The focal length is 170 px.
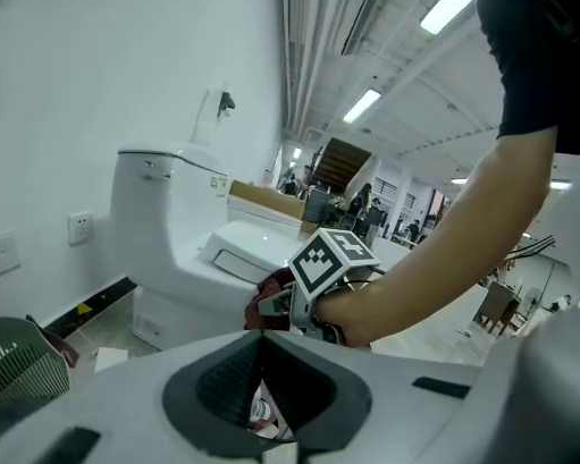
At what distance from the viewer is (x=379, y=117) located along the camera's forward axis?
2.970 metres

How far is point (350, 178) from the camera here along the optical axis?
4.643 meters

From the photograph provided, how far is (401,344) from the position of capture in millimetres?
931

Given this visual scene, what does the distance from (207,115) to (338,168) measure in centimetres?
428.5

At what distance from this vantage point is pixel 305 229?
13.652ft

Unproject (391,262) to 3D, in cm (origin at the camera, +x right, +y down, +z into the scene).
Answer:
(106.5, 30.0, 169.9)

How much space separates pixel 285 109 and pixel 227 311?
429.2 cm

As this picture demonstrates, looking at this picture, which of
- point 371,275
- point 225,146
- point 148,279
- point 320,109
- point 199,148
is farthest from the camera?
point 320,109

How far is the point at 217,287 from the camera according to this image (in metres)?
0.322

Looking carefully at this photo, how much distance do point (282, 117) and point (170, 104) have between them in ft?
12.103

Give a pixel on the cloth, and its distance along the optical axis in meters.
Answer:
(254, 306), 0.295 meters

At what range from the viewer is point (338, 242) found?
0.671ft

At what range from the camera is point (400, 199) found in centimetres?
419.7

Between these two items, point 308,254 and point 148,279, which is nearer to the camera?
point 308,254

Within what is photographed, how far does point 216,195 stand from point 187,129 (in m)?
0.497

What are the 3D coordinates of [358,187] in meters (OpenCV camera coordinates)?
(1.786, -1.162, 4.423)

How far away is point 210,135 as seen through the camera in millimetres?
979

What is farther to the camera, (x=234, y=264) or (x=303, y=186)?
(x=303, y=186)

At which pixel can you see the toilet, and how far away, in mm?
[182,241], 363 mm
